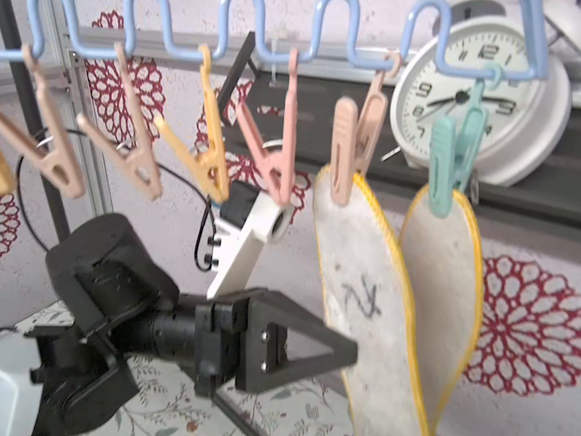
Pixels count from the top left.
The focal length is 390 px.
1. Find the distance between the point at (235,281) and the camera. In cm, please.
Roughly 30.5 cm from the viewpoint.
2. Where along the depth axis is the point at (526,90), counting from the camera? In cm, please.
28.2 cm or so.
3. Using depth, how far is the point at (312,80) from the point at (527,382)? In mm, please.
Straight line: 406 mm.
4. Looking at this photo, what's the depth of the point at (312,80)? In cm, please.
Maybe 44.8 cm.
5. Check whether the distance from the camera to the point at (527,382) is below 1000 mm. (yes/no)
Yes.
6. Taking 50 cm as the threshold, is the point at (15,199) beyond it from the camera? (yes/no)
Yes.
